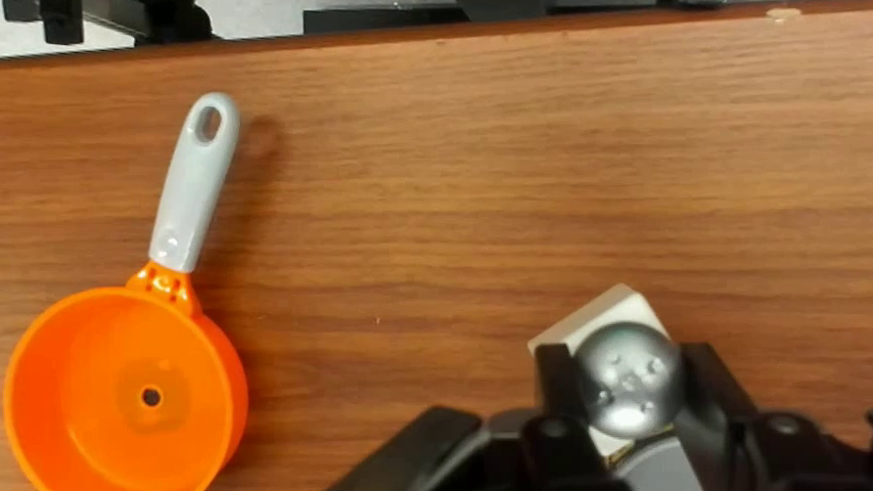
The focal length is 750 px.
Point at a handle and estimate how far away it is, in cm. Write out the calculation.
Pixel: (202, 150)
Opposite edges: (165, 266), (223, 93)
Size in pixels = √((223 − 165)² + (266 − 93)²) = 182 px
Actual size ≈ 6.5 cm
Depth = focal length × actual size / size in pixels = 750 × 6.5 / 182 = 26.8 cm
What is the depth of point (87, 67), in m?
0.291
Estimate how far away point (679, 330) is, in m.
0.275
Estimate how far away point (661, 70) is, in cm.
26.1
